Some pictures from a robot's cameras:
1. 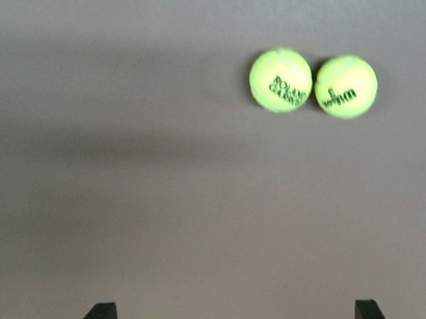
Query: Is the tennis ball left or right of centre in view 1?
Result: right
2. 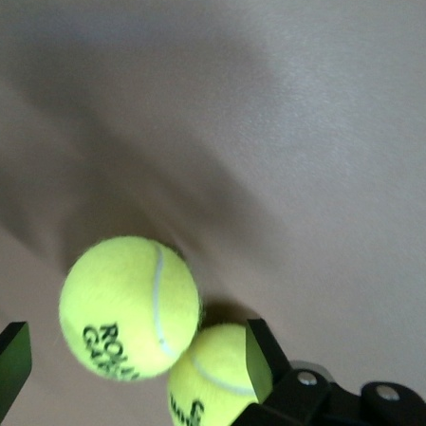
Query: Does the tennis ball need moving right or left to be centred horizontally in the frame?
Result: right
